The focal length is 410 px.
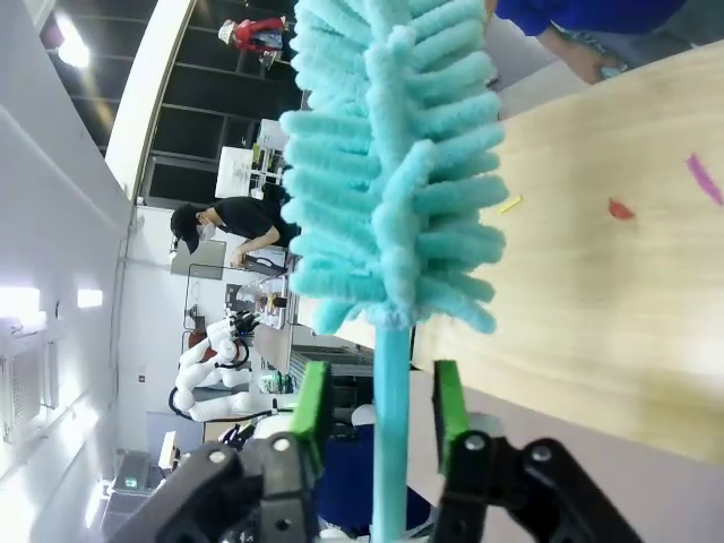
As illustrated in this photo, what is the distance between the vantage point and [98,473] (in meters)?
3.478

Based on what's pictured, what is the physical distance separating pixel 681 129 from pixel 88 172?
3.996 metres

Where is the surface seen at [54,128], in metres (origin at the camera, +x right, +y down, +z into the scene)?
(-2.249, -1.107, 2.249)

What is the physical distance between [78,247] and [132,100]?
5.815 ft

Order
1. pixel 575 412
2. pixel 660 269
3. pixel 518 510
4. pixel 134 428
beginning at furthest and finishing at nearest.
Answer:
1. pixel 134 428
2. pixel 575 412
3. pixel 660 269
4. pixel 518 510

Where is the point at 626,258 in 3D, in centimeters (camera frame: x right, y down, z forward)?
(13.5, -1.1, 17.7)

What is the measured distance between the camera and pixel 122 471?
3.822 metres

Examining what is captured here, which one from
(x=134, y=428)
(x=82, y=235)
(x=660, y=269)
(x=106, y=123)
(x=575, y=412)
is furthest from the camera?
(x=134, y=428)

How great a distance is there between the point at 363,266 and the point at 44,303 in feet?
11.122

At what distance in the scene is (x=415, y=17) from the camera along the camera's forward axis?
0.114 m

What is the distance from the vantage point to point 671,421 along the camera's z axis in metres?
0.141

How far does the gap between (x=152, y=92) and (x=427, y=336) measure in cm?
461.7

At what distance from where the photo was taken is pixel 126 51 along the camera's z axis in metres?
3.479

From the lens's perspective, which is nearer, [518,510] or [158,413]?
[518,510]

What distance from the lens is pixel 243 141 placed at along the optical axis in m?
4.419

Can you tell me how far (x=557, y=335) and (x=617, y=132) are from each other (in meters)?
0.120

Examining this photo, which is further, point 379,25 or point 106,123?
point 106,123

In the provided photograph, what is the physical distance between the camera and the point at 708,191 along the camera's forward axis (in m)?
0.133

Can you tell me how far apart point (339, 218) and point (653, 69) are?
19.2 centimetres

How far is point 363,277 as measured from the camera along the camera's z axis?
0.393 ft

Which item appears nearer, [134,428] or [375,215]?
[375,215]

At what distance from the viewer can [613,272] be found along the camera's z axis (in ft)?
0.603

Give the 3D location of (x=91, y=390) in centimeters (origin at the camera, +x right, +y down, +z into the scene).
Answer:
(-279.0, 115.3, 346.8)
